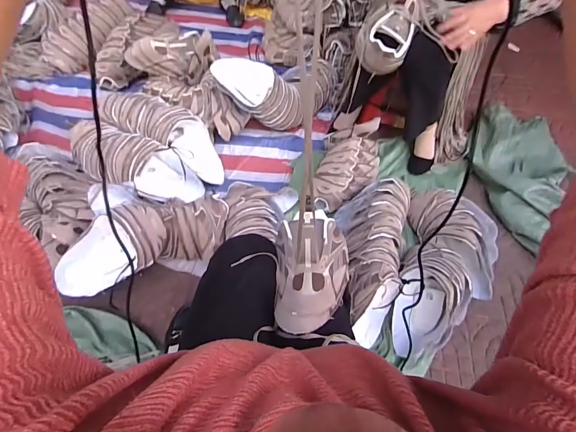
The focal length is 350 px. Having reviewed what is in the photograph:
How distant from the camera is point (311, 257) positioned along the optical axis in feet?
2.25

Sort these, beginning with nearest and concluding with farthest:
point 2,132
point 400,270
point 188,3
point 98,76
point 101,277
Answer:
1. point 101,277
2. point 400,270
3. point 2,132
4. point 98,76
5. point 188,3

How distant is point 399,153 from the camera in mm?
1351

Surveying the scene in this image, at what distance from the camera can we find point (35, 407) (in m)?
0.17

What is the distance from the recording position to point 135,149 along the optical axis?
1.08 meters

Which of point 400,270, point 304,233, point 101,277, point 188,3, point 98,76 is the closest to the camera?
point 304,233

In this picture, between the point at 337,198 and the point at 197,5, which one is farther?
the point at 197,5

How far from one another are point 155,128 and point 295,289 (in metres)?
0.81

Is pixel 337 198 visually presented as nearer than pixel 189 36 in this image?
Yes

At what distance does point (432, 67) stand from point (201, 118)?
2.573ft

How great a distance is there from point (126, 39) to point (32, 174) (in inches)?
29.43

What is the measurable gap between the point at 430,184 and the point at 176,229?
0.91m

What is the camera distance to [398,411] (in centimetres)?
22.8

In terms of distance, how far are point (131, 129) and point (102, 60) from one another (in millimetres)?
460

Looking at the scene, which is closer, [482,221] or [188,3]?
[482,221]

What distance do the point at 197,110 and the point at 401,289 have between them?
3.031 ft

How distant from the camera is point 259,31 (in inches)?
64.65

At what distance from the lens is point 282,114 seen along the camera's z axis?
1338mm

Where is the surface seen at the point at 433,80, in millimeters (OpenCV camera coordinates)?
(435, -406, 1056)

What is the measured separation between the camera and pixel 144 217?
0.93 meters

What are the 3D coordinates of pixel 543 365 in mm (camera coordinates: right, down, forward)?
(130, 76, 179)

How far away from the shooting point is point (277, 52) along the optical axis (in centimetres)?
160.5

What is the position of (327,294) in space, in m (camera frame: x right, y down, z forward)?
(0.072, 0.143, 0.643)
